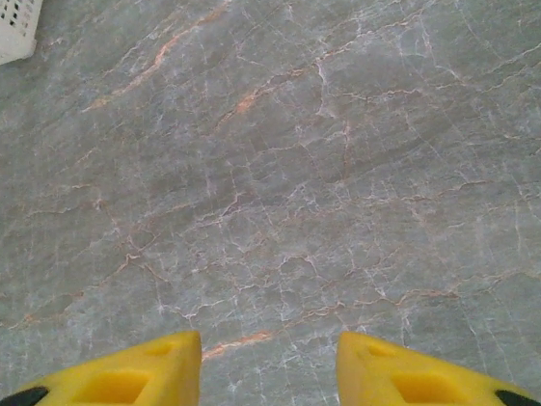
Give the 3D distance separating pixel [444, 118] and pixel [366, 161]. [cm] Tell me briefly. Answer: The direct distance between pixel [444, 118] and pixel [366, 161] works out to 5.1cm.
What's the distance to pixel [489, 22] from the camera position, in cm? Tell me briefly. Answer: Pixel [489, 22] is at a depth of 22.5cm.
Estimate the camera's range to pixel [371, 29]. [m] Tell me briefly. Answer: Measured from the camera, pixel [371, 29] is 0.257m away.
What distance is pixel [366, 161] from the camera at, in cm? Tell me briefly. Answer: Looking through the camera, pixel [366, 161] is about 23.6cm away.
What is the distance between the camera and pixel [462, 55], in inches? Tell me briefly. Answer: The estimated depth of pixel [462, 55] from the camera is 8.9in.
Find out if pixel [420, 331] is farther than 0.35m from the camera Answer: no
